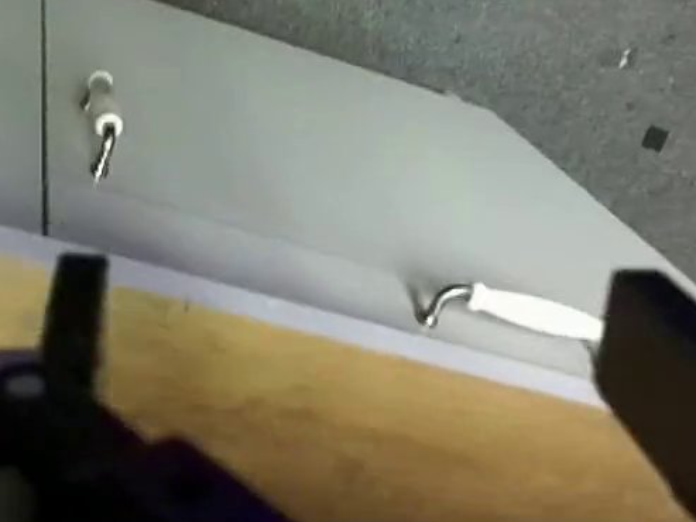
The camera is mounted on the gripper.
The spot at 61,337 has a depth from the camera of 12.7 centimetres.
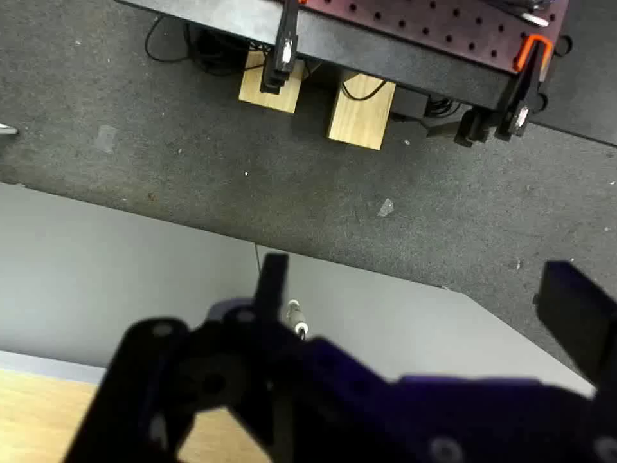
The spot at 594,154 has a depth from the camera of 139.4 centimetres.
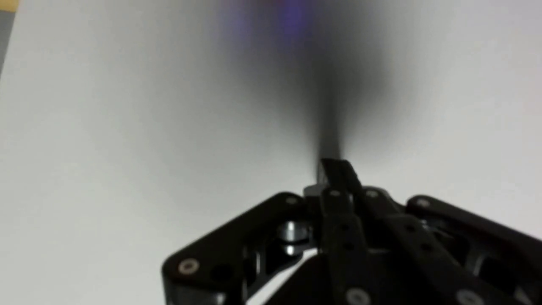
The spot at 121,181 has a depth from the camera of 20.5 centimetres.
